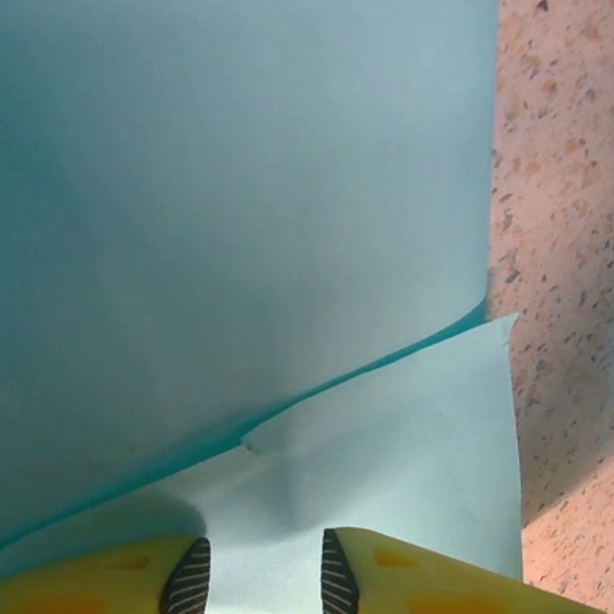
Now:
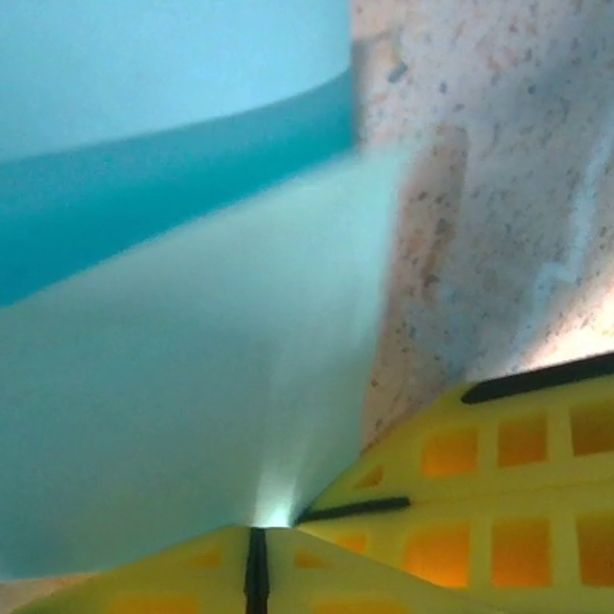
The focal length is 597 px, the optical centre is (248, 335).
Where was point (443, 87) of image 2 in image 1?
[544, 278]
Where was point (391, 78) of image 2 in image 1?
[508, 280]
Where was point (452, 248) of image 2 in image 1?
[549, 378]
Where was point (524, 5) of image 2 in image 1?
[603, 216]
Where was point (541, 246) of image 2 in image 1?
out of view
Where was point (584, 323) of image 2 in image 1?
out of view
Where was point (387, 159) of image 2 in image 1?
[503, 329]
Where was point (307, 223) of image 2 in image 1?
[448, 377]
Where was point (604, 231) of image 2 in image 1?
out of view
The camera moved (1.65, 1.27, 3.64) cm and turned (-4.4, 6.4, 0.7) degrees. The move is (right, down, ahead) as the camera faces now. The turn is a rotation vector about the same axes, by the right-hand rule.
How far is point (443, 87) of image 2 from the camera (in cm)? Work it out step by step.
Match in image 1: (544, 278)
Lens distortion: small
Corrected for the turn = (544, 278) rotated by (4.4, -6.4, -0.7) degrees = (467, 232)
Parallax in y = 232 − 87 = 145 px
Pixels from centre = 232 − 335 = -103 px
Depth = (focal length × move down − pixels from centre × move ahead) / parallax = (597 × 1.27 − (-103) × 3.64) / 145 = (758.19 − (-374.92)) / 145 = 1133.11 / 145 = 7.8 cm
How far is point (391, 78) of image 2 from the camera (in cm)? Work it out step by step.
Match in image 1: (508, 280)
Lens distortion: small
Corrected for the turn = (508, 280) rotated by (4.4, -6.4, -0.7) degrees = (433, 234)
Parallax in y = 234 − 78 = 156 px
Pixels from centre = 234 − 335 = -101 px
Depth = (focal length × move down − pixels from centre × move ahead) / parallax = (597 × 1.27 − (-101) × 3.64) / 156 = (758.19 − (-367.64)) / 156 = 1125.83 / 156 = 7.2 cm
